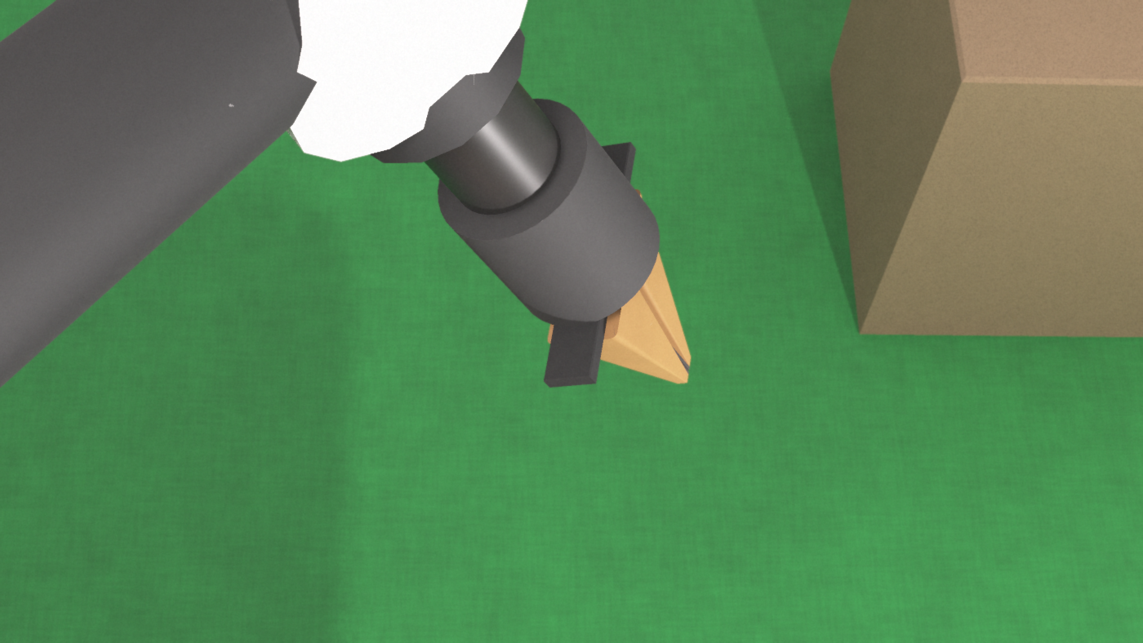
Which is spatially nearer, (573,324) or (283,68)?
(283,68)

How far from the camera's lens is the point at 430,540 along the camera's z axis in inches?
78.39

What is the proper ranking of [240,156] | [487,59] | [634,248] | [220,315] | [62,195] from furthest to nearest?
[220,315] > [634,248] > [487,59] > [240,156] > [62,195]

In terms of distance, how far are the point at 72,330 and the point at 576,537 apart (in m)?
0.594

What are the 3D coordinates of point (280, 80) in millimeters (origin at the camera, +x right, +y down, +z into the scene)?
(-81, -67, 536)

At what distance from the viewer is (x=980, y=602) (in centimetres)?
199.8

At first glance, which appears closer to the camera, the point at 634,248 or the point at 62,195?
the point at 62,195

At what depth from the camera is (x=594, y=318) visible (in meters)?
0.713

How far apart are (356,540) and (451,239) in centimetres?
38.1

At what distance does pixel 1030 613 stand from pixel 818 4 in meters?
0.812

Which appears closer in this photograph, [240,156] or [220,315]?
[240,156]

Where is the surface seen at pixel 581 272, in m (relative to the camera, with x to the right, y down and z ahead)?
(0.004, -0.018, 0.691)

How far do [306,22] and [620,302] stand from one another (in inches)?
8.28

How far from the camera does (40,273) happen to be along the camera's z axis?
475 millimetres

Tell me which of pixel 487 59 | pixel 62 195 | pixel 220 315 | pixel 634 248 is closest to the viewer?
pixel 62 195

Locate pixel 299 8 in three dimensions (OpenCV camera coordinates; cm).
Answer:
(-7.6, -8.8, 53.9)

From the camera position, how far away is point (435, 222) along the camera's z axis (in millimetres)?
2183

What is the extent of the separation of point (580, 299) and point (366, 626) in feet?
4.248

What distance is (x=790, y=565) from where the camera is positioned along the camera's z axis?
2004mm

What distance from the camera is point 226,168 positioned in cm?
53.1

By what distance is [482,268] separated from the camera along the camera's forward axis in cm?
215.7

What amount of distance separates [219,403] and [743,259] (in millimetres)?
609

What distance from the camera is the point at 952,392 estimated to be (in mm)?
2119
